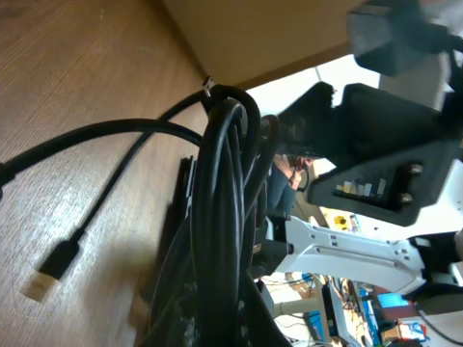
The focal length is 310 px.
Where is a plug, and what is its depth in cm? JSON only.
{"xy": [56, 264], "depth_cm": 30.1}
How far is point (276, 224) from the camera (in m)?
0.398
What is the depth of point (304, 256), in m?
0.390
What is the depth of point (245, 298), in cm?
7.5
